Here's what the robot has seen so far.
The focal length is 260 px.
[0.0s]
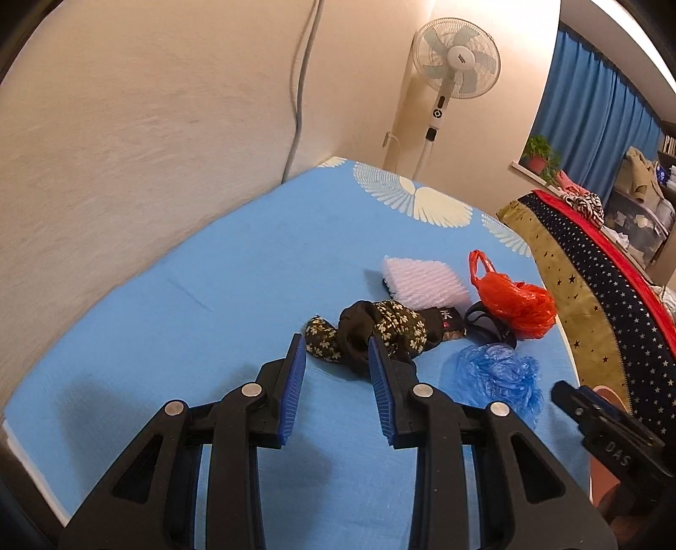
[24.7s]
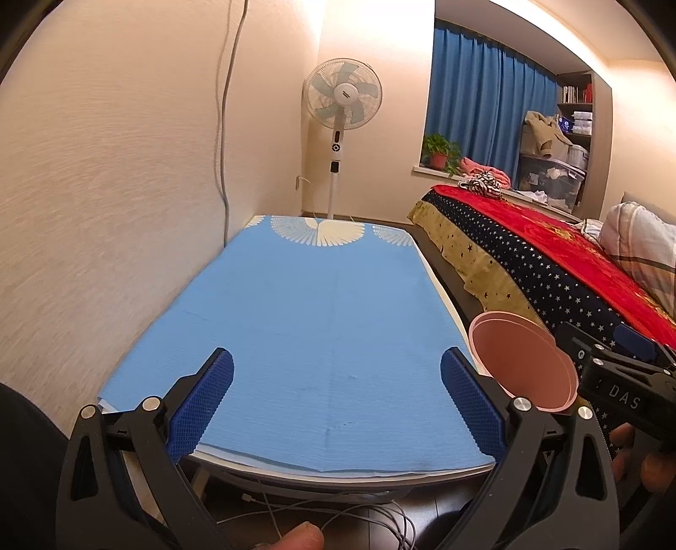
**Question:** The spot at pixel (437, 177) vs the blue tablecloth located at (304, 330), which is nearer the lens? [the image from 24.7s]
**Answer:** The blue tablecloth located at (304, 330) is closer.

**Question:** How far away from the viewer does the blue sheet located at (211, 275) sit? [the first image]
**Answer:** That's 0.203 m.

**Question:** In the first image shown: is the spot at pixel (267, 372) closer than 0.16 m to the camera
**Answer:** yes

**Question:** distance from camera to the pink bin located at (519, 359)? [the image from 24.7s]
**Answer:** About 0.442 m.

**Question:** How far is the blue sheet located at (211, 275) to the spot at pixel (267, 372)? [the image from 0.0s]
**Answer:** ~0.143 m

